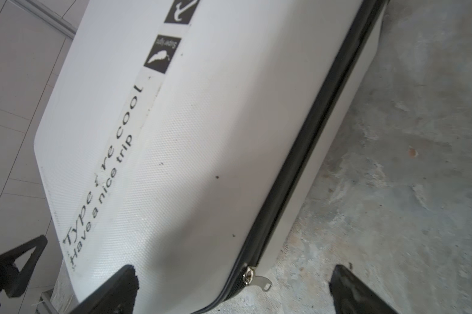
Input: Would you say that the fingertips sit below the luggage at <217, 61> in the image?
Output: yes
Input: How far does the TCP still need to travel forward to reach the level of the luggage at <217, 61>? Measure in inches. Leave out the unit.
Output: 2.1
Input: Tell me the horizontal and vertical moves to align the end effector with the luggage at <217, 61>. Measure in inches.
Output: left 0.2, up 3.3
